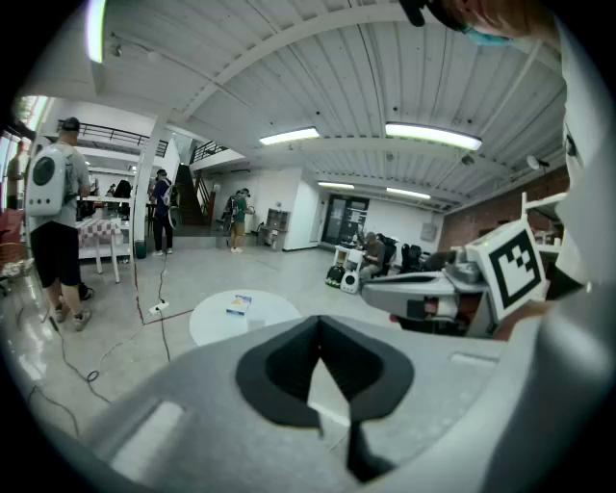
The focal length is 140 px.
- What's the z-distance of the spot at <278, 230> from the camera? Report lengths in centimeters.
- 424.5 centimeters
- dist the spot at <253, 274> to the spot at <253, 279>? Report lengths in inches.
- 7.1 inches
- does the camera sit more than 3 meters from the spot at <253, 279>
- No
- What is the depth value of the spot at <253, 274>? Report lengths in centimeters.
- 247.6 centimeters
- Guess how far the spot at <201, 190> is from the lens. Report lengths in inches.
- 210.7 inches
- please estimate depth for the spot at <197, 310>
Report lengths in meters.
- 0.527 meters
